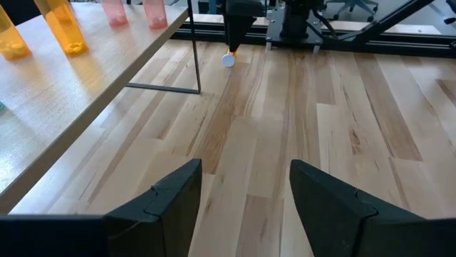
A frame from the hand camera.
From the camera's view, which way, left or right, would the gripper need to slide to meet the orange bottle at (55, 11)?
left
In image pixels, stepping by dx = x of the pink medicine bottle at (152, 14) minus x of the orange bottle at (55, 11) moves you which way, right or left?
right
